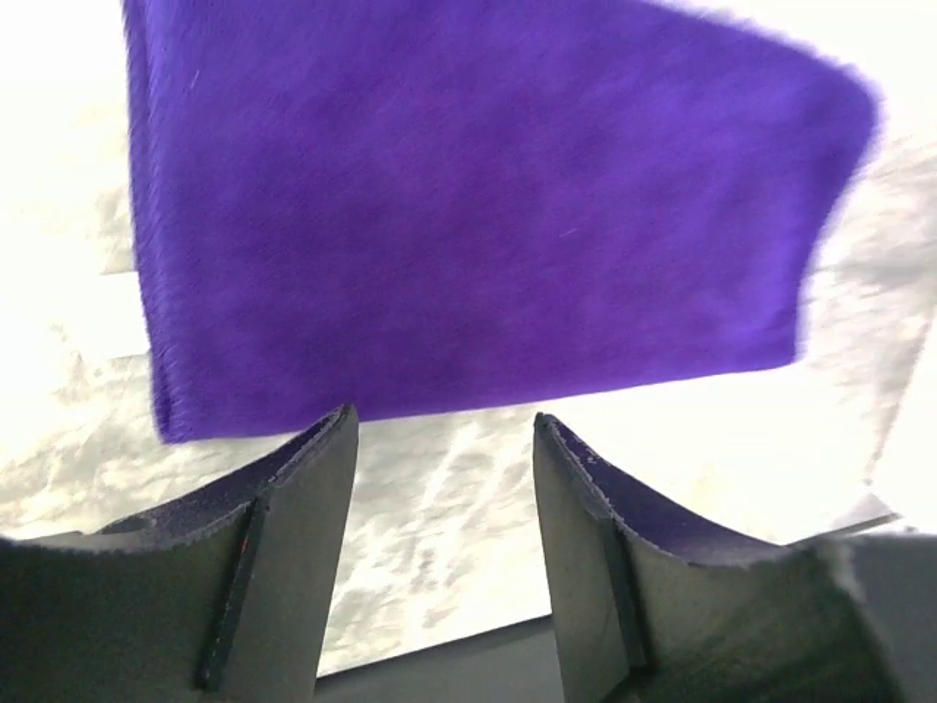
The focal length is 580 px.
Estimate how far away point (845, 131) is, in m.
0.271
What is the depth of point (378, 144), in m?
0.178
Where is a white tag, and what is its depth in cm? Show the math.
Pixel: (109, 330)
Endpoints: (100, 276), (114, 358)
Apparent span = √((114 - 100)² + (358 - 276)²) = 83 px
Real span ≈ 2.5 cm
Depth = focal length × real span / apparent span = 580 × 2.5 / 83 = 17.5 cm
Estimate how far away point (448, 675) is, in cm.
28.9
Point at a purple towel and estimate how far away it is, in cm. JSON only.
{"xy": [412, 205], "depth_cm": 19.0}
